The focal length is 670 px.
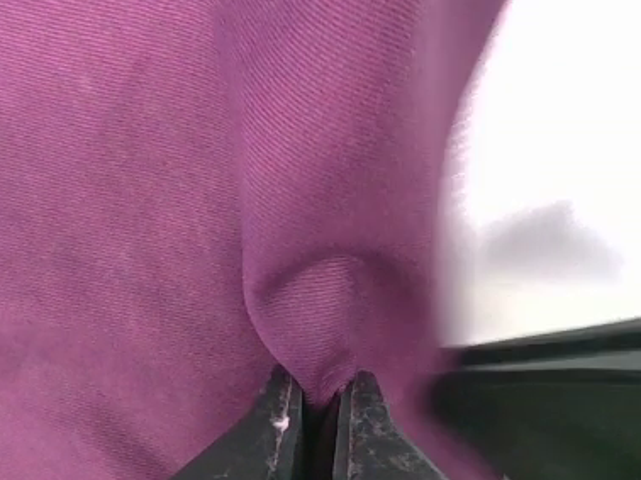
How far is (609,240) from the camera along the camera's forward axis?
0.222 metres

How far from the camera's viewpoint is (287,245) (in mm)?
131

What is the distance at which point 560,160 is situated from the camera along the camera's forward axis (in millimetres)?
214

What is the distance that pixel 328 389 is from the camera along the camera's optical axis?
5.18 inches

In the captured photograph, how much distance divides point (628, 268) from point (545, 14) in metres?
0.090

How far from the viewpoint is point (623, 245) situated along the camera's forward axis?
8.77 inches

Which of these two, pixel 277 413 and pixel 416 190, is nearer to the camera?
pixel 277 413

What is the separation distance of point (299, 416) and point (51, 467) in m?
0.097

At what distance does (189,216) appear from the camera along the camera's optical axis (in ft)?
0.521

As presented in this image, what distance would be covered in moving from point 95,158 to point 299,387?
0.248 feet

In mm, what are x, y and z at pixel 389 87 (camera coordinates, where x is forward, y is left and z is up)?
(123, -13, 27)

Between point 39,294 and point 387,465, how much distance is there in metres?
0.114

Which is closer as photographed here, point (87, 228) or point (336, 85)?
point (336, 85)

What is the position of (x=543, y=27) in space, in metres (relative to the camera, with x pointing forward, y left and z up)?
(0.204, -0.068, 0.064)

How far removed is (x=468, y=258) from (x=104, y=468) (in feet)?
0.422

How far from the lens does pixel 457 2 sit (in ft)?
0.424

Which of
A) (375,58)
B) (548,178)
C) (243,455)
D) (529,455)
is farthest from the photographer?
(548,178)

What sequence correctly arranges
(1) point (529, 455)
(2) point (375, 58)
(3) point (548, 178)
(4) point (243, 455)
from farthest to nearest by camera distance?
(3) point (548, 178), (1) point (529, 455), (2) point (375, 58), (4) point (243, 455)

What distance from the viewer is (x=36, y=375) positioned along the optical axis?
0.561 feet

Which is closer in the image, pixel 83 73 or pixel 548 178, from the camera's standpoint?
pixel 83 73

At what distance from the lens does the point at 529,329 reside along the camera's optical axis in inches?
8.98

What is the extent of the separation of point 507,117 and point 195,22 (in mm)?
104

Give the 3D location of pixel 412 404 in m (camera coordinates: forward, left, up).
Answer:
(0.157, -0.022, -0.040)
